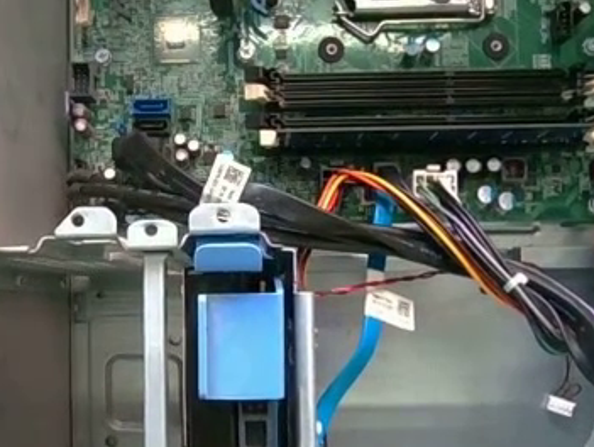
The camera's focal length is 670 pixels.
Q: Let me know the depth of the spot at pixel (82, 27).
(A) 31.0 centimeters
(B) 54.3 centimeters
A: A
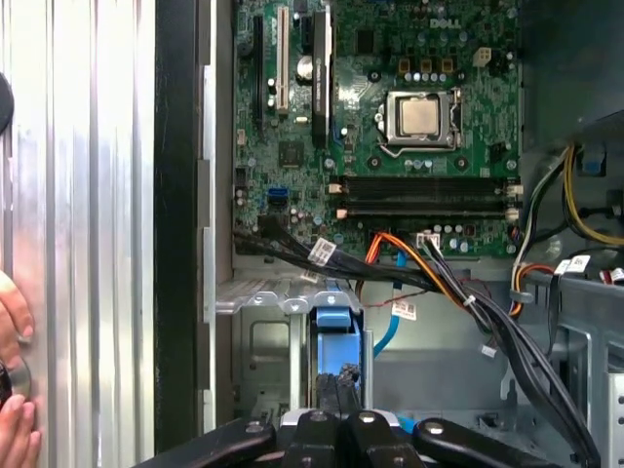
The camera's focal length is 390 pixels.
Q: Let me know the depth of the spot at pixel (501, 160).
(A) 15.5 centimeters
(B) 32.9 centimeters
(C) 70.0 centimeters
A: B
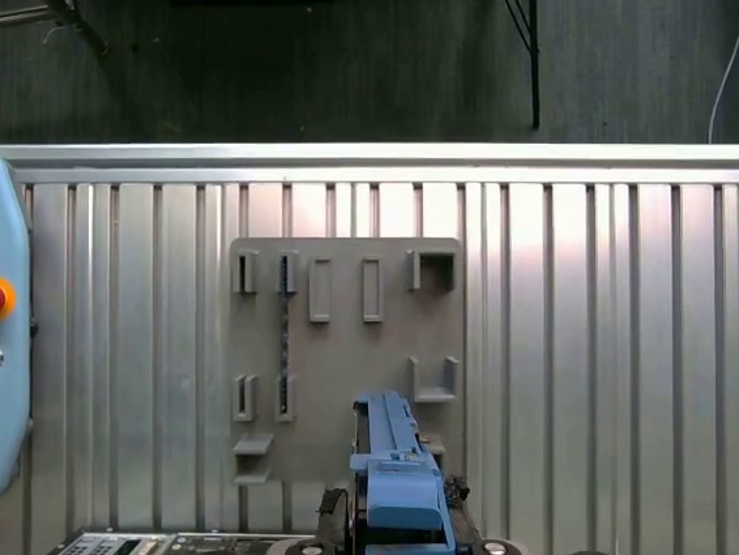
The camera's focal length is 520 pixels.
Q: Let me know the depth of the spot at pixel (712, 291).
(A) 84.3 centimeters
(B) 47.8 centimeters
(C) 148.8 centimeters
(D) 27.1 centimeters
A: B
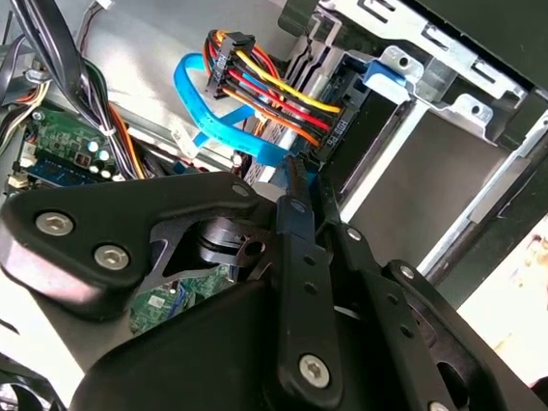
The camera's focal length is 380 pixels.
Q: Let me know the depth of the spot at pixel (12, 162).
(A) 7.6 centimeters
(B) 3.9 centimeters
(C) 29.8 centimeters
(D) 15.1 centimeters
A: C
